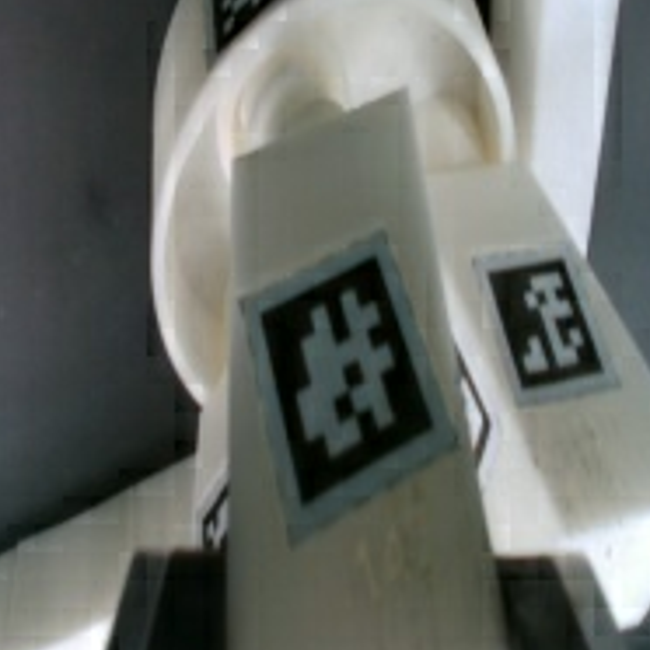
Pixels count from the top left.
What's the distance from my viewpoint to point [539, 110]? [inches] Point [539, 110] sits 6 inches from the camera.
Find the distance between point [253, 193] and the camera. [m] In this image, the depth of point [253, 193] is roughly 0.09 meters.
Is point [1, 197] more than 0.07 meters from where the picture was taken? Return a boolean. true
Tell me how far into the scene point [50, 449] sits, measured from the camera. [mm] Looking through the camera, point [50, 449] is about 210 millimeters away.
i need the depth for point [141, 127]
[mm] The distance from the camera to point [141, 127] is 158 millimeters.
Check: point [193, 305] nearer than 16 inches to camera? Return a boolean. true
